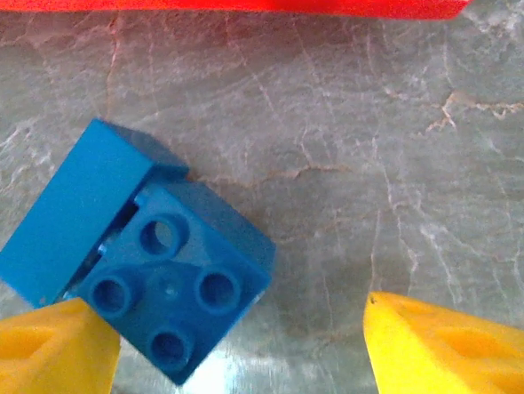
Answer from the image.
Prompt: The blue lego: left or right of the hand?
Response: For the blue lego, it's left.

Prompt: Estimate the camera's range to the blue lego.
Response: 7.3 cm or so.

